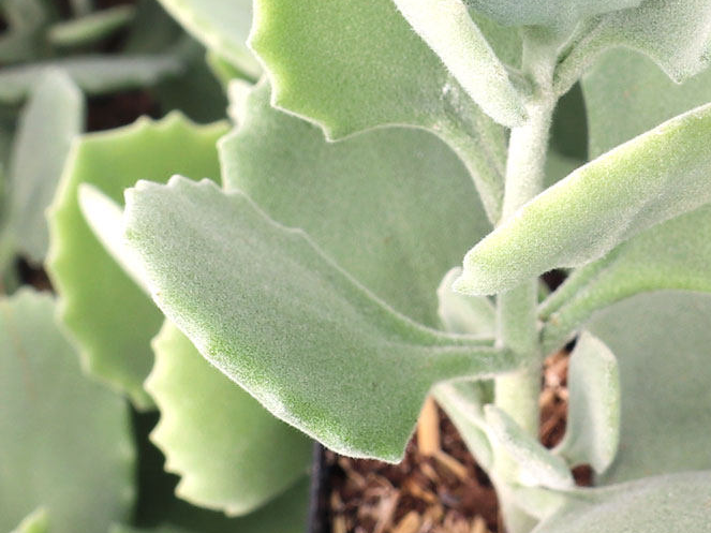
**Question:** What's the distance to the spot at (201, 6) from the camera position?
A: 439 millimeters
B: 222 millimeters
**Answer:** A

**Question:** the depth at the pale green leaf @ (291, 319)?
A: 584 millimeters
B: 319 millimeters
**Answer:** B

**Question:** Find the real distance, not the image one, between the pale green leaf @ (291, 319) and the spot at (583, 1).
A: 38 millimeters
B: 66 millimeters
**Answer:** B

